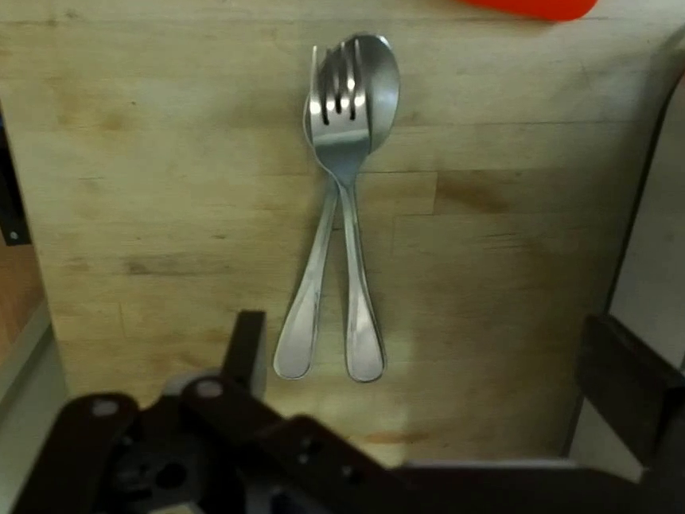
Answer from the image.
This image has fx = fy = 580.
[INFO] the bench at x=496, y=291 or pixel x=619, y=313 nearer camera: pixel x=619, y=313
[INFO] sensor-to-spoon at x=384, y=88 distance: 26 cm
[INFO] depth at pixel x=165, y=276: 30 cm
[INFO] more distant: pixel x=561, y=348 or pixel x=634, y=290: pixel x=561, y=348
